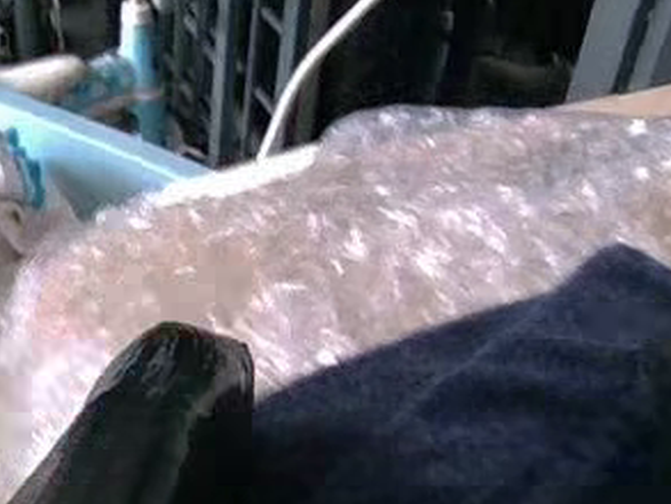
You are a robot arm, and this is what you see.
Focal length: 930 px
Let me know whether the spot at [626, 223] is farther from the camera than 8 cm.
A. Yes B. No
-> A.
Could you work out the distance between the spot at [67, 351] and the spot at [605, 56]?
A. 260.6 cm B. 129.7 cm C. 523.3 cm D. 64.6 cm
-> D.
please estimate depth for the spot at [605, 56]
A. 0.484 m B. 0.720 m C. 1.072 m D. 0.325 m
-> B.
